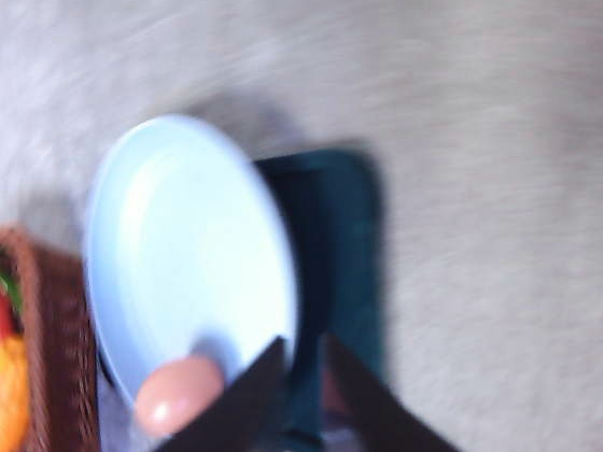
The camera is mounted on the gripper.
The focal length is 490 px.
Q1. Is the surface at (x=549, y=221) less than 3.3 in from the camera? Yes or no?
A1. no

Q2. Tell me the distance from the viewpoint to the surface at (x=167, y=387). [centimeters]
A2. approximately 28 cm

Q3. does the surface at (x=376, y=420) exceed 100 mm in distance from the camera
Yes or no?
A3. no

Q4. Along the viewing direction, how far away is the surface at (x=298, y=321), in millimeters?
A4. approximately 257 mm

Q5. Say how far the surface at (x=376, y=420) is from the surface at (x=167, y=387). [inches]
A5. approximately 9 in

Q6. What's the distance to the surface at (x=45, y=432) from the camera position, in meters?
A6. approximately 0.36 m

